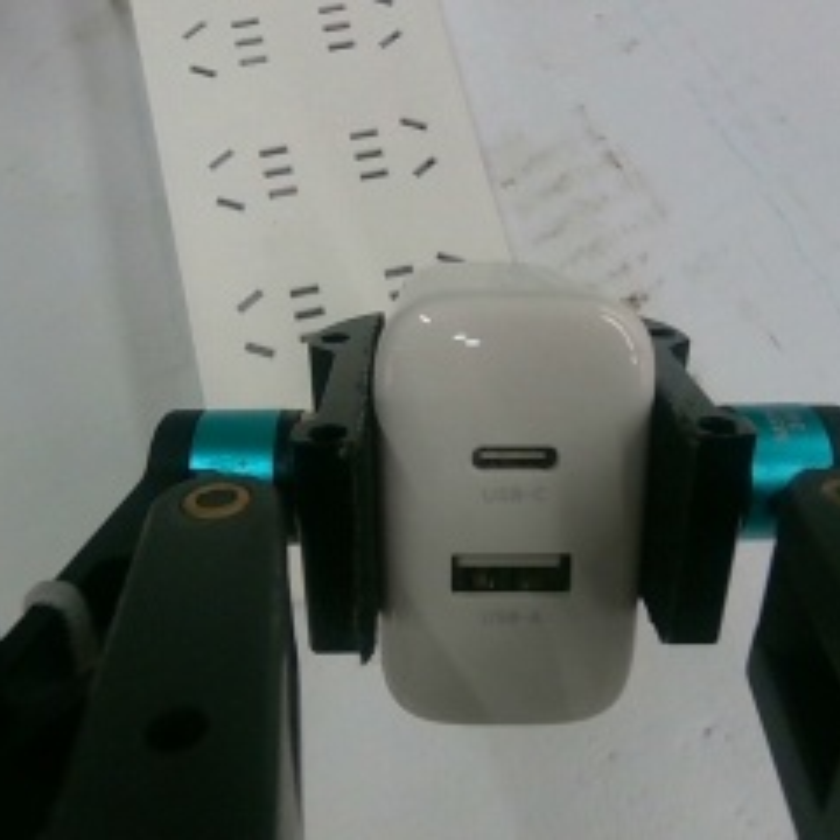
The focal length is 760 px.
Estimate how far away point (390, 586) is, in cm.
9.9
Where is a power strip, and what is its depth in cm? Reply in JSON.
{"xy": [323, 180], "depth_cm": 20.6}
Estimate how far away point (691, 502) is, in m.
0.09
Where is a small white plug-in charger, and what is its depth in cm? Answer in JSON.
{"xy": [516, 358], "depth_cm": 9.1}
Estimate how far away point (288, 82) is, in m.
0.21
